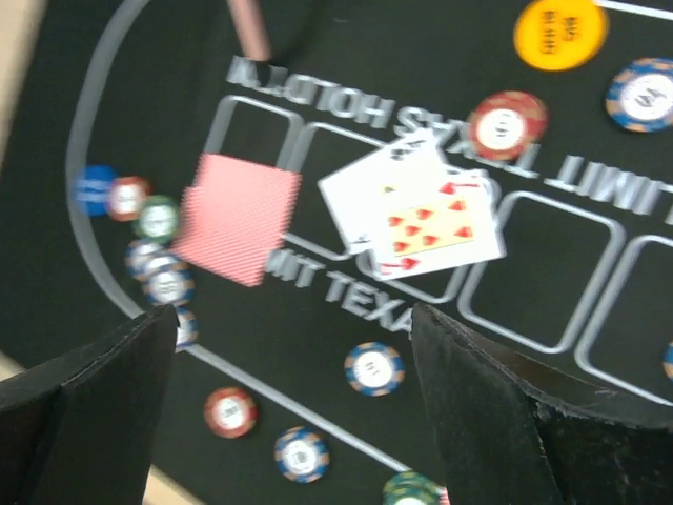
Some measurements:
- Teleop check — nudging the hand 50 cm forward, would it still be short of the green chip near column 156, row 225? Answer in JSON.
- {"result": false}
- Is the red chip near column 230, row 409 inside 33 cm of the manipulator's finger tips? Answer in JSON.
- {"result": true}
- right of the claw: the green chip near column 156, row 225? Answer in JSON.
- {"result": false}
